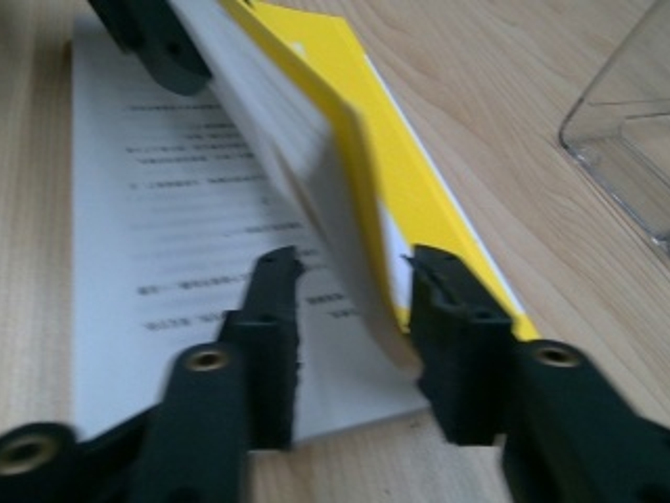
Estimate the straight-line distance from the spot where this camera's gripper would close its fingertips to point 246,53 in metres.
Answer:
0.067

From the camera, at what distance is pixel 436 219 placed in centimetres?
20.0

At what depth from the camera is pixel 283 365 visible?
0.248 feet

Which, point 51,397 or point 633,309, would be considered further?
point 633,309

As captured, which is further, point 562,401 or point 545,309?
point 545,309

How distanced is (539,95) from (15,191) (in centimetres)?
28.3

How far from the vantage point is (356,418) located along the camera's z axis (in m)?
0.142

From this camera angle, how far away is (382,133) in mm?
227

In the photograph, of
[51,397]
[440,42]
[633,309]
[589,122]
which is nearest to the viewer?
[51,397]

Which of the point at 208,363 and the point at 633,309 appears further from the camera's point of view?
the point at 633,309

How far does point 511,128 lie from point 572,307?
0.372ft

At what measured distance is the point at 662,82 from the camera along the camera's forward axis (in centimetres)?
24.5

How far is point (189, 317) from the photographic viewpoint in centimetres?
15.0

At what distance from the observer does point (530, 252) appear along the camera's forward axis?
20.1 cm

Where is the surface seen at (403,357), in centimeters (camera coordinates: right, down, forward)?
(1.6, 2.6, 11.2)

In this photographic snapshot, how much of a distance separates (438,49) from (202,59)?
0.210m

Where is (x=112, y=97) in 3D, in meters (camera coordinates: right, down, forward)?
(-0.103, -0.071, 0.206)

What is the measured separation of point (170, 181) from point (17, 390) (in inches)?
3.65

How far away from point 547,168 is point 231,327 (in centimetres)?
21.5

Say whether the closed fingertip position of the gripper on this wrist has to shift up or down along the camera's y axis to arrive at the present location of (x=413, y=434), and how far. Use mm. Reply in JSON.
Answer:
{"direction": "down", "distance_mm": 51}

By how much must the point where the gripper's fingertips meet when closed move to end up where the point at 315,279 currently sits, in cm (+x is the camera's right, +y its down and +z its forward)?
(-1.2, 0.4, 5.6)

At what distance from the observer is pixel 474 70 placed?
0.287 meters

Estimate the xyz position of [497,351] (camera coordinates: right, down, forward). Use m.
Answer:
(0.028, 0.017, 0.078)

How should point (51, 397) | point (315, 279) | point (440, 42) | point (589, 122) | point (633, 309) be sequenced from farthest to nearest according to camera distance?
point (440, 42)
point (589, 122)
point (633, 309)
point (315, 279)
point (51, 397)

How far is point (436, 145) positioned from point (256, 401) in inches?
7.39

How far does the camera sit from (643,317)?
192 mm

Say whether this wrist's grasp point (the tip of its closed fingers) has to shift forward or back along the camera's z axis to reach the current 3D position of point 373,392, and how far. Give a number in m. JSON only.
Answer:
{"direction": "forward", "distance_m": 0.035}
